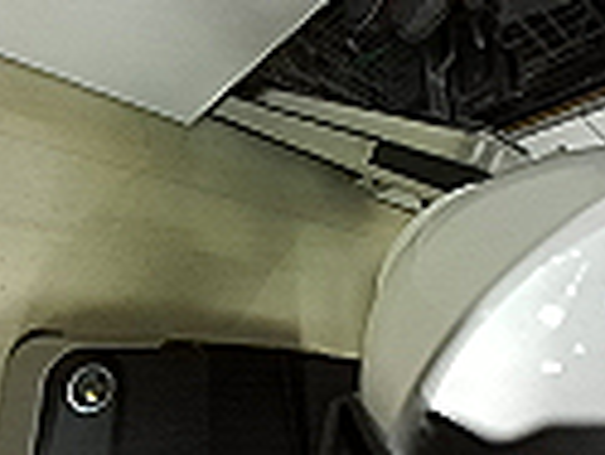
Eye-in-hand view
What is the depth value of the spot at (176, 176)?
Roughly 100.7 centimetres.
Estimate the distance from the camera to the spot at (249, 278).
Roughly 107.0 centimetres.
At what distance from the camera does the spot at (220, 45) appear?
Roughly 72.6 centimetres.
The spot at (157, 142): less than 80 centimetres from camera? Reply YES or NO.
NO.
Is the spot at (331, 370) less than 52 centimetres away from where the picture was taken? Reply YES or NO.
NO.
Find the distance between the spot at (36, 191) and the camera.
Roughly 83.3 centimetres.
Say the depth of the spot at (166, 365).
Roughly 61.9 centimetres.
Work out how far the spot at (166, 365) is from the spot at (220, 45).
Roughly 50.8 centimetres.
